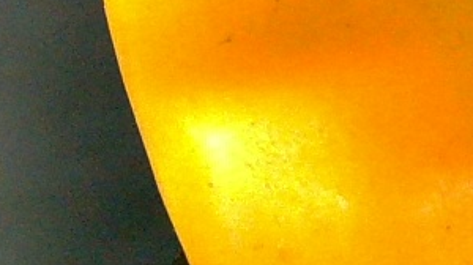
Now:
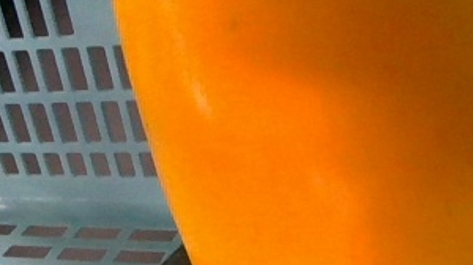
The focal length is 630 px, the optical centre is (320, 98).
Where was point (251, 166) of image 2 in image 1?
moved
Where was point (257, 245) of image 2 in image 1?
moved
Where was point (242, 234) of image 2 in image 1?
moved
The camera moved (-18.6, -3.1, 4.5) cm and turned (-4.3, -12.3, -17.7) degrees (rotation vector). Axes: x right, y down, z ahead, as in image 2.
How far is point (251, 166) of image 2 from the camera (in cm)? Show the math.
Match in image 1: it moved, so can't triangulate
Depth by eye: about 6.5 cm
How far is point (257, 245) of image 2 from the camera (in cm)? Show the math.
Match in image 1: it moved, so can't triangulate
Depth by eye: about 6.7 cm
